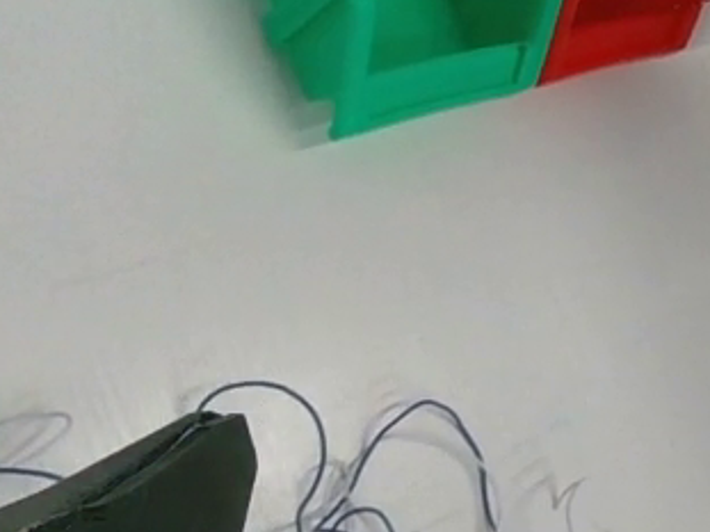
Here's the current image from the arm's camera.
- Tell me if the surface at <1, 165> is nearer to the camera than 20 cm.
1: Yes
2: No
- 2
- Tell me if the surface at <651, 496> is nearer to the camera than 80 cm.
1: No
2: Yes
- 2
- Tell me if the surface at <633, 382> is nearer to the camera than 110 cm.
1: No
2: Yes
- 2
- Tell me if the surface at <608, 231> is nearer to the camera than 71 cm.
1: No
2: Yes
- 2
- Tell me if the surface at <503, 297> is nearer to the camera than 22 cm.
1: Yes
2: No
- 2
